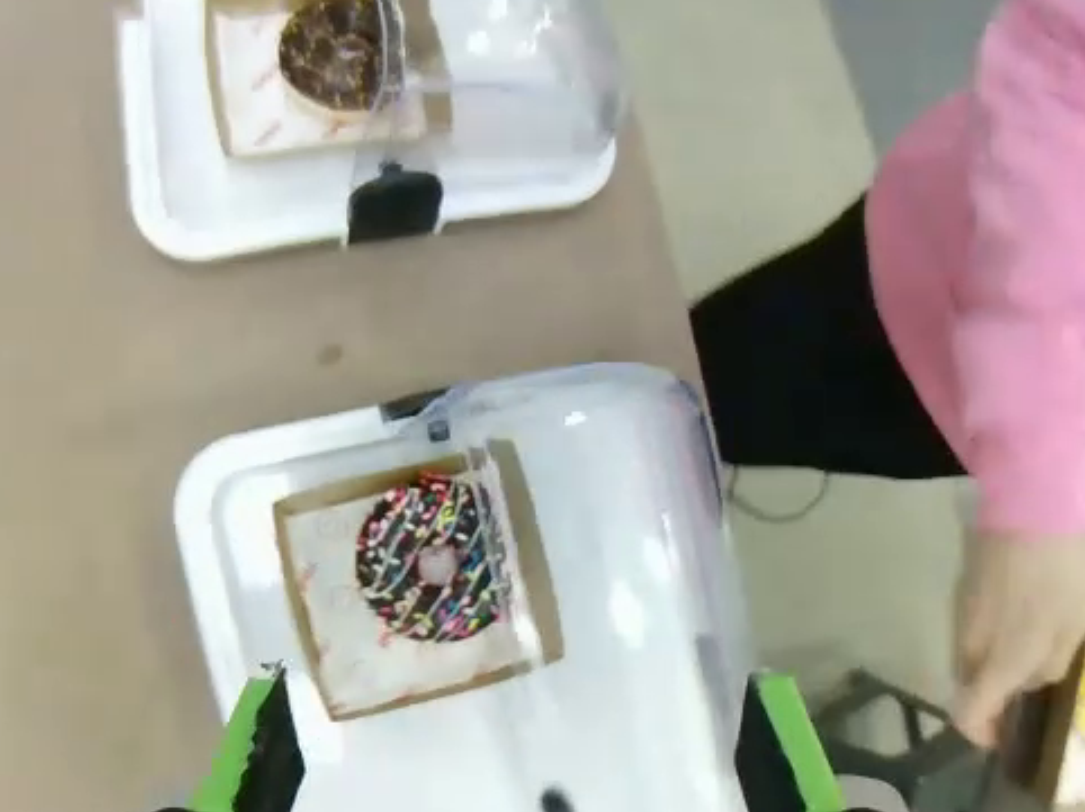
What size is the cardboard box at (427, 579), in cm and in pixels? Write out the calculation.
Actual span ≈ 14.9 cm
Edge pixels: (292, 614), (541, 550)
Span in pixels = √((541 − 292)² + (614 − 550)²) = 257 px
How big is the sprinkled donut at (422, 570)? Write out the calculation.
Actual span ≈ 9.5 cm
Edge pixels: (428, 473), (428, 642)
Span in pixels = 642 − 473 = 169 px
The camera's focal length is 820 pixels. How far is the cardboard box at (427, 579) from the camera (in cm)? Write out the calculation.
Distance = focal length × actual span / span in pixels = 820 × 14.9 / 257 = 47.5 cm
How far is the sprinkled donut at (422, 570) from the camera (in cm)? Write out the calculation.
Distance = focal length × actual span / span in pixels = 820 × 9.5 / 169 = 46.1 cm
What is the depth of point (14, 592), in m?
0.431
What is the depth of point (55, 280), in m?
0.446
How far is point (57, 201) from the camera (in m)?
0.447
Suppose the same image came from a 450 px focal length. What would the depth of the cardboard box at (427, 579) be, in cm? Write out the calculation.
Distance = focal length × actual span / span in pixels = 450 × 14.9 / 257 = 26.1 cm
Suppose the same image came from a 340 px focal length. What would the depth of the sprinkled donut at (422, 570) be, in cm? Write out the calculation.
Distance = focal length × actual span / span in pixels = 340 × 9.5 / 169 = 19.1 cm
